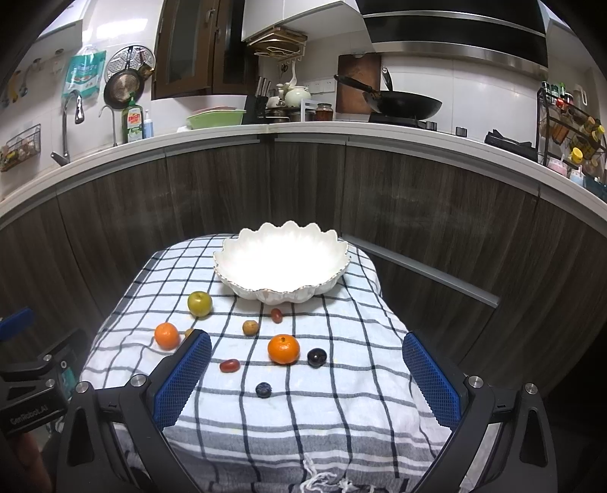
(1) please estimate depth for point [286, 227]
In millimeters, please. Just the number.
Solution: 597
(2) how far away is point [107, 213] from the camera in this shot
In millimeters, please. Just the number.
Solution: 518
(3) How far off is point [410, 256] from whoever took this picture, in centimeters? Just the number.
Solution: 67.0
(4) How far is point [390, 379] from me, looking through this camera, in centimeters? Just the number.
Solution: 27.2
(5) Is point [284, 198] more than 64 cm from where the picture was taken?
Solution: Yes.
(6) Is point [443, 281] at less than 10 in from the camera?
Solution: No.
